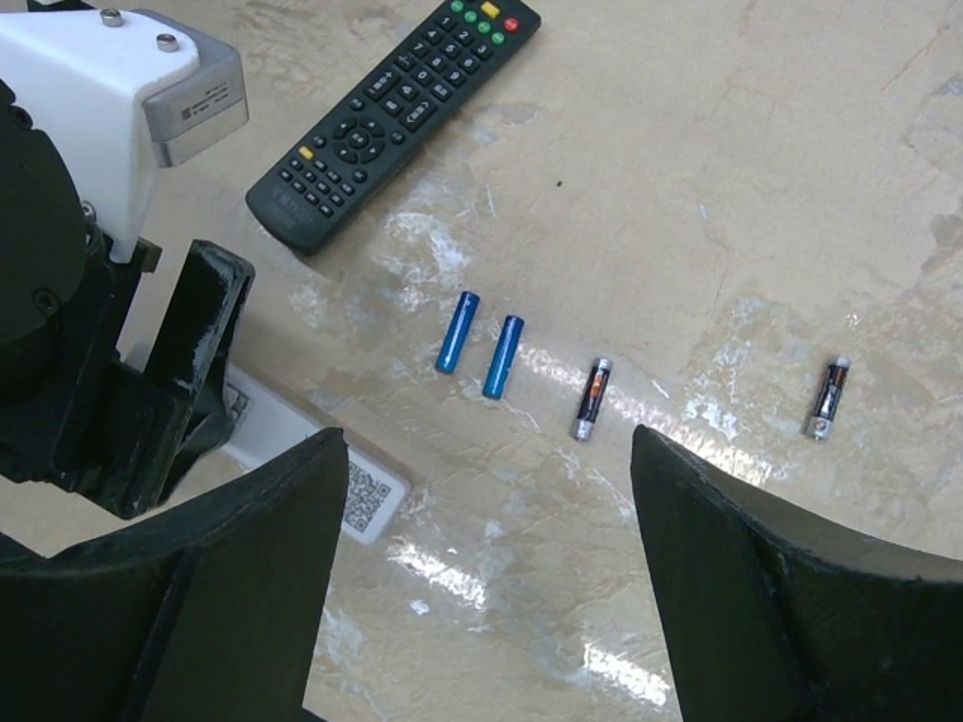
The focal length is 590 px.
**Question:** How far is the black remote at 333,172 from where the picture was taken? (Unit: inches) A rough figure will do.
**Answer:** 12 inches

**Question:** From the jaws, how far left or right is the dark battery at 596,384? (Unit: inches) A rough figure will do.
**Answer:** 2 inches right

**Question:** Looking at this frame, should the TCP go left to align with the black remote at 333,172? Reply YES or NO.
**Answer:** YES

